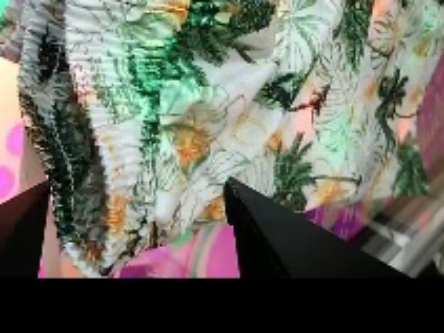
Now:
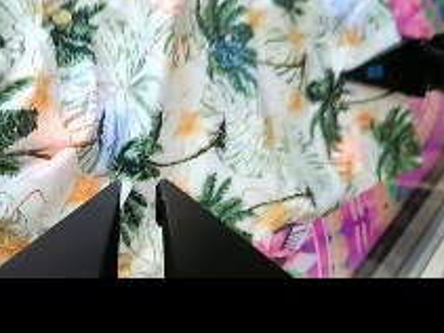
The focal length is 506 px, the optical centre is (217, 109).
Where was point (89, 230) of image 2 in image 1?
on the gripper
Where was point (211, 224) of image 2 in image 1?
on the gripper
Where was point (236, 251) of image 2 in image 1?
on the gripper
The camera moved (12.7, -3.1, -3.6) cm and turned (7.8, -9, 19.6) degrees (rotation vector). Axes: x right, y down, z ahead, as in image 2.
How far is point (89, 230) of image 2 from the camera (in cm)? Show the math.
Same point in image 1: it moves with the camera, so can't triangulate
Depth by eye ≈ 12.0 cm
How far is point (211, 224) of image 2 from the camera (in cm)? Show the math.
Same point in image 1: it moves with the camera, so can't triangulate
Depth by eye ≈ 12.7 cm
